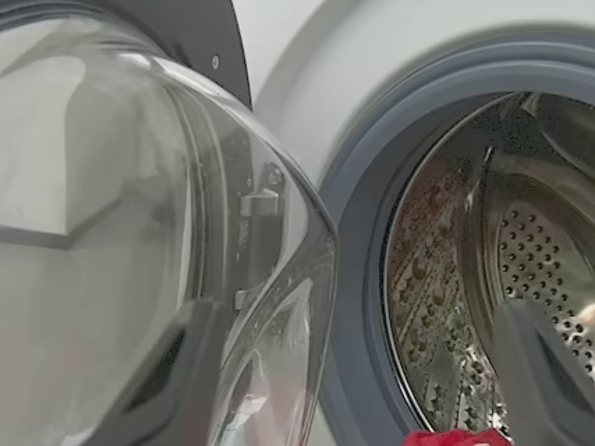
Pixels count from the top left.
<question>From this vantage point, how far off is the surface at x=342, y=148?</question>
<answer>17.6 inches</answer>
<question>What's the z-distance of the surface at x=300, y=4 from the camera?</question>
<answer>17.3 inches</answer>
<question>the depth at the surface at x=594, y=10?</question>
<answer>12.5 inches</answer>
